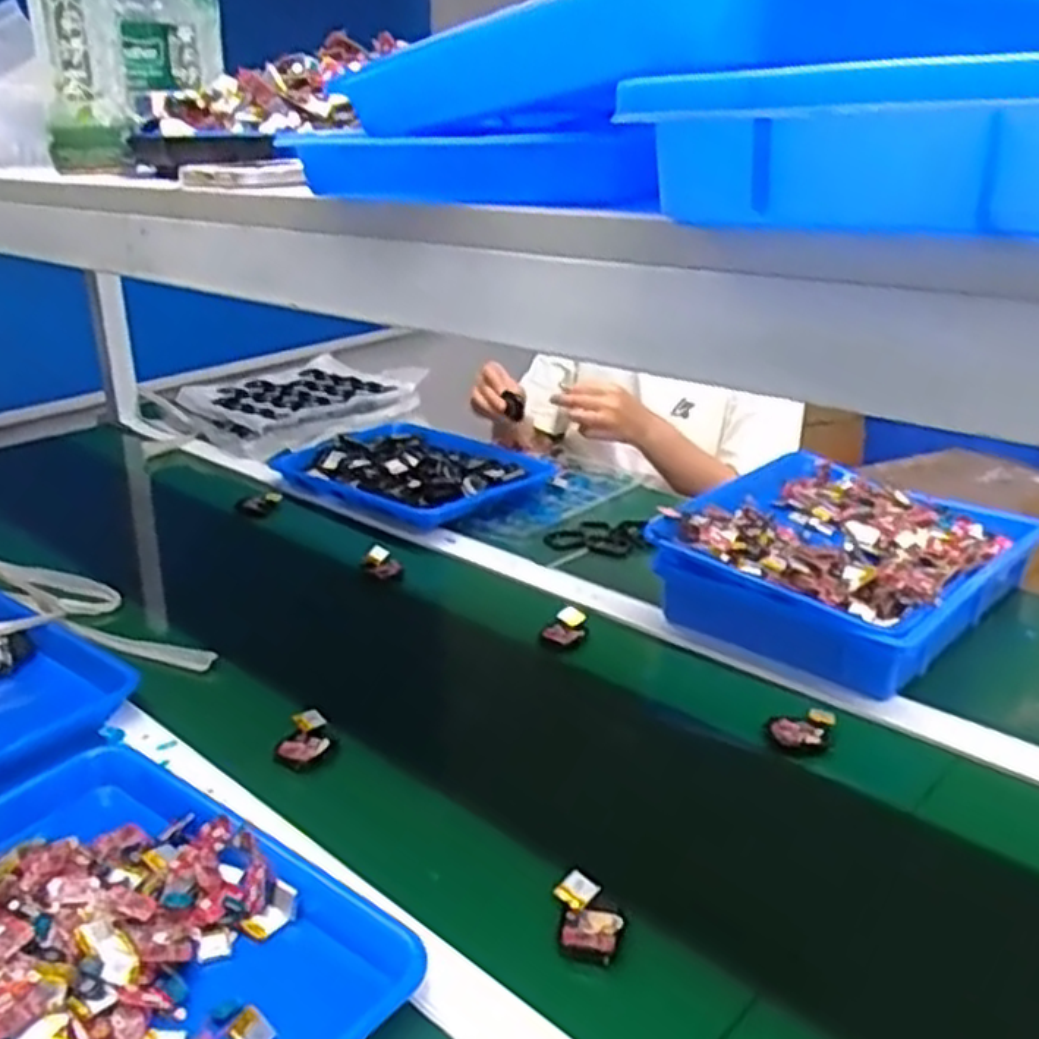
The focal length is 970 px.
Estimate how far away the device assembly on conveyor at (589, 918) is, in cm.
58.7
